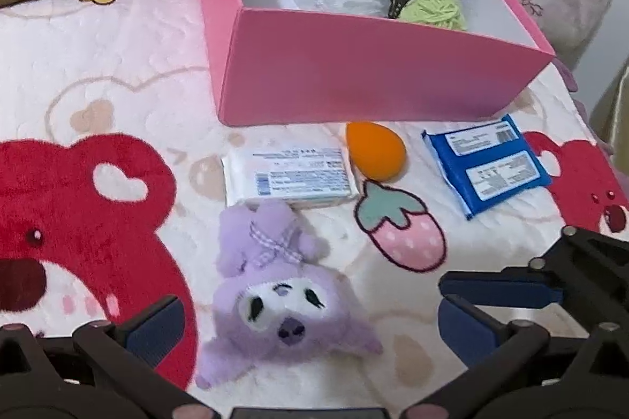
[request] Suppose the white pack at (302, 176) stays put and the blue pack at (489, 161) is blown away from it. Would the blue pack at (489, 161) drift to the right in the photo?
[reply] yes
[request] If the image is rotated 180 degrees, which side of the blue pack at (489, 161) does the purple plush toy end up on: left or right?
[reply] right
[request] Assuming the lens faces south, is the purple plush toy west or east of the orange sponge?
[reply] east
